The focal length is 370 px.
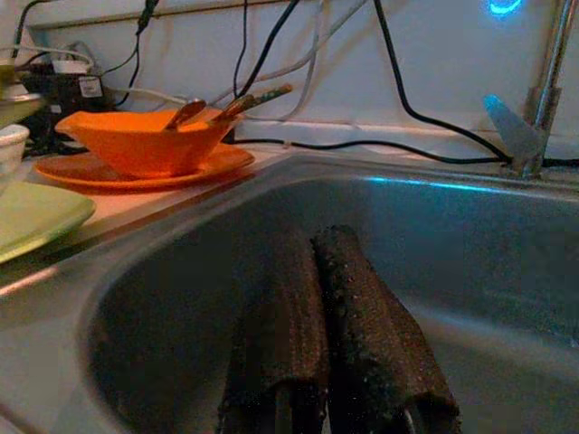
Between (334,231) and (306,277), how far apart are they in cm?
2.1

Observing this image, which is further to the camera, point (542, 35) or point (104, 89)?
point (104, 89)

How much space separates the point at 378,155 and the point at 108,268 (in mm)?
353

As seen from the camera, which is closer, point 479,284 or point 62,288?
point 62,288

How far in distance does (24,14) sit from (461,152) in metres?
0.82

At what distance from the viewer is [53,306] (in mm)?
171

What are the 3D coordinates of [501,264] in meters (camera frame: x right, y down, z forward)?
(0.213, 0.051, 0.358)

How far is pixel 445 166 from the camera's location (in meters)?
0.41

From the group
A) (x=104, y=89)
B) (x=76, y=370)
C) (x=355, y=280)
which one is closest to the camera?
(x=355, y=280)

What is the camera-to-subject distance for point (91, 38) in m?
0.67

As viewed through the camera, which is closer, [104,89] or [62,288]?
[62,288]

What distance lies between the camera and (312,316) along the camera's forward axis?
0.207 feet

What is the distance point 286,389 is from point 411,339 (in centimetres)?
2.3

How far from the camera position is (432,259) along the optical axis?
38.6 centimetres

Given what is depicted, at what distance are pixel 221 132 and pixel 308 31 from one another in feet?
0.66

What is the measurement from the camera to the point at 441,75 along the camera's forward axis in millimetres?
409

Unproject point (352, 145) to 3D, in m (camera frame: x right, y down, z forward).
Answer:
(0.087, -0.092, 0.486)

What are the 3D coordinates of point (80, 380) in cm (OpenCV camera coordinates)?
(-7.7, 6.2, 13.5)

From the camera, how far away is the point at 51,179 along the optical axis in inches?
13.42

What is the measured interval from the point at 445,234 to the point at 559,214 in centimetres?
9.9

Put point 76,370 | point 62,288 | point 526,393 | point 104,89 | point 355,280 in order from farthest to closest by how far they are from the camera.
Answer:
point 104,89
point 526,393
point 62,288
point 76,370
point 355,280

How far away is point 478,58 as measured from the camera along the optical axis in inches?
15.30

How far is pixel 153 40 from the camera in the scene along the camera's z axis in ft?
1.94
